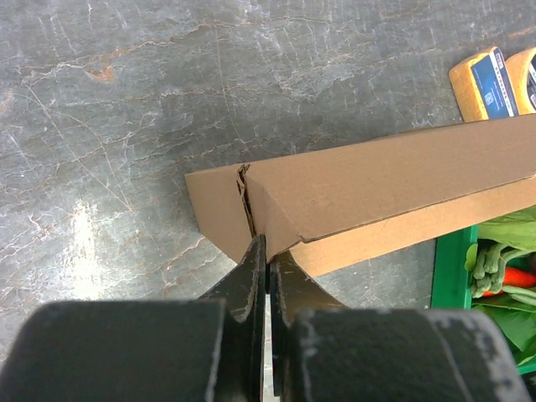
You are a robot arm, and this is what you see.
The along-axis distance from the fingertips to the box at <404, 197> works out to 0.9 centimeters.
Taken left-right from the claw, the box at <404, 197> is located 5.8 centimeters right.
